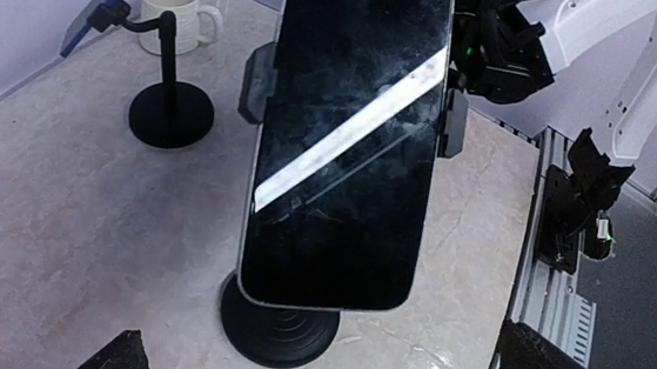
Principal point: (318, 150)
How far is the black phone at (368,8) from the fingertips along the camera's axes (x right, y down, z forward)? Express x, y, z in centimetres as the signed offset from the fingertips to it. (1.8, -10.5, 5.9)
